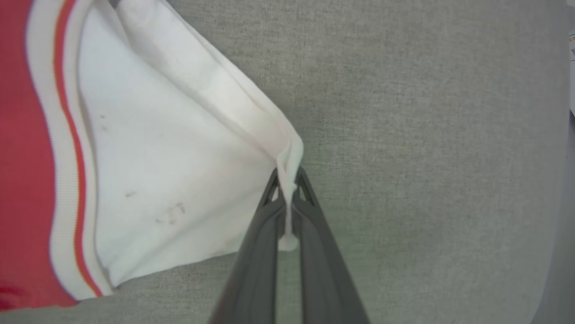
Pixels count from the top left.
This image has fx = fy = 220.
1. Find the distance between the spot at pixel 149,297 and the camera. Use a full sentence.
From the viewpoint of this photo, the spot at pixel 149,297 is 11.3 centimetres away.
2. How far is the thin red jersey garment seen at 157,148 from me, looking through this camera? Use a full sentence.
Seen from the camera, the thin red jersey garment seen at 157,148 lies at a depth of 10.0 centimetres.
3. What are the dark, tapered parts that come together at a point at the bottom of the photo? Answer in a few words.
The gripper's fingers
4. Say the depth of the spot at pixel 316,215. Use a full sentence.
The distance from the camera to the spot at pixel 316,215 is 7.3 centimetres.
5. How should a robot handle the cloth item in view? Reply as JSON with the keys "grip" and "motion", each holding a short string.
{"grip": "pinch the fabric firmly but gently at a corner or edge", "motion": "lift slowly and avoid yanking so it doesn't slip or stretch"}
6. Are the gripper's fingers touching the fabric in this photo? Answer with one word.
Yes
